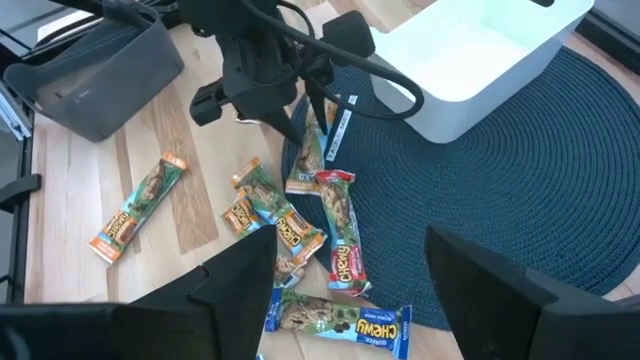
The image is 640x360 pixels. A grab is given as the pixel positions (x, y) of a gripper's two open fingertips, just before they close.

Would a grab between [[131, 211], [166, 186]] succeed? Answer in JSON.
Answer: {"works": false, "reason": "too_narrow"}

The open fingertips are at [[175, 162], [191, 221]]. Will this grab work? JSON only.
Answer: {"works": false, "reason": "finger_hits_object"}

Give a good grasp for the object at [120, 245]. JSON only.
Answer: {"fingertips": [[140, 178], [147, 240]]}

